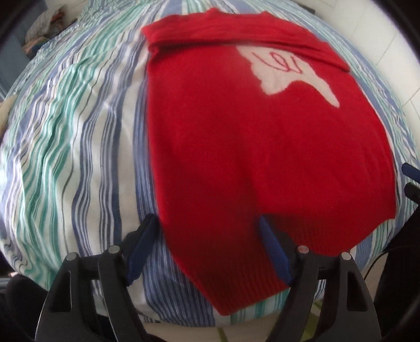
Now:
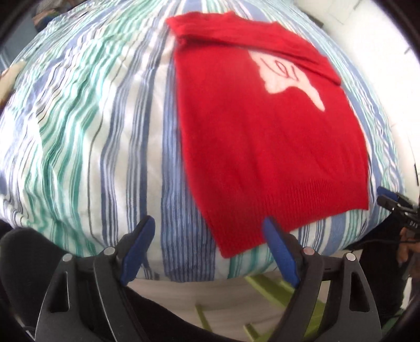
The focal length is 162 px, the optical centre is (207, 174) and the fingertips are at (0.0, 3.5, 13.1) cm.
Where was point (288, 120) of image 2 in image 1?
[293, 126]
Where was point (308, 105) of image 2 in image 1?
[317, 101]
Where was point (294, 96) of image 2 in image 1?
[300, 93]
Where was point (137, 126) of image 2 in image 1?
[105, 172]
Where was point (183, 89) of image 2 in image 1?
[155, 109]
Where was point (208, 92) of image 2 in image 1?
[188, 107]
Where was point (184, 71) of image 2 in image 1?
[157, 86]
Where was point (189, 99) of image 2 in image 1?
[162, 122]
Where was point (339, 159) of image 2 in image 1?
[363, 166]
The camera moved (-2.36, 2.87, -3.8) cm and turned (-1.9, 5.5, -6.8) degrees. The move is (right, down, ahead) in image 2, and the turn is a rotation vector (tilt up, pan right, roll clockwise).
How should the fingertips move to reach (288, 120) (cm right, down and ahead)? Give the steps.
In image 1: (293, 126)
Lens distortion: too large to triangulate
Depth by eye ≈ 16.9 cm
Right of the camera ≈ 9.6 cm
Down from the camera ≈ -6.4 cm
From the fingertips = (right, down, depth) - fingertips = (9.6, -6.4, 16.9) - (0.0, 3.5, 13.1) = (9.6, -9.9, 3.8) cm
Would closing now pinch that exact spot? no
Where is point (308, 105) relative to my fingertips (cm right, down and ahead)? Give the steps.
In image 1: (317, 101)
Lens distortion: too large to triangulate
Depth by eye ≈ 18.2 cm
Right of the camera ≈ 14.3 cm
Down from the camera ≈ -9.8 cm
From the fingertips = (right, down, depth) - fingertips = (14.3, -9.8, 18.2) - (0.0, 3.5, 13.1) = (14.3, -13.3, 5.1) cm
Would closing now pinch that exact spot? no
